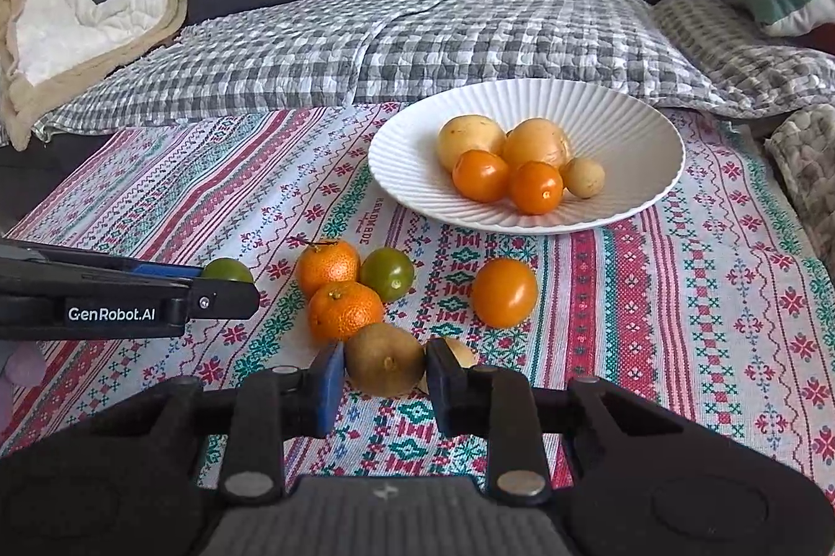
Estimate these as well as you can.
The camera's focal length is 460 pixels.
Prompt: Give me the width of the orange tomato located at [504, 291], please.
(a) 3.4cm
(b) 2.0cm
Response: a

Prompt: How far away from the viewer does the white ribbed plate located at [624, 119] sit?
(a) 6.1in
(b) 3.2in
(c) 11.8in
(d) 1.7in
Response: c

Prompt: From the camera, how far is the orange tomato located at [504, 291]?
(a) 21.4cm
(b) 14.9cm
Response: a

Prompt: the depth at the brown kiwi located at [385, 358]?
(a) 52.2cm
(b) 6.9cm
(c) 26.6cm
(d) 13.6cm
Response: d

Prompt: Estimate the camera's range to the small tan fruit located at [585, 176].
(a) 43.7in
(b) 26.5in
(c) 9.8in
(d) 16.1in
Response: c

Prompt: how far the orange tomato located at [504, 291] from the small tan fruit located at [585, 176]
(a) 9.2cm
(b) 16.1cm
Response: a

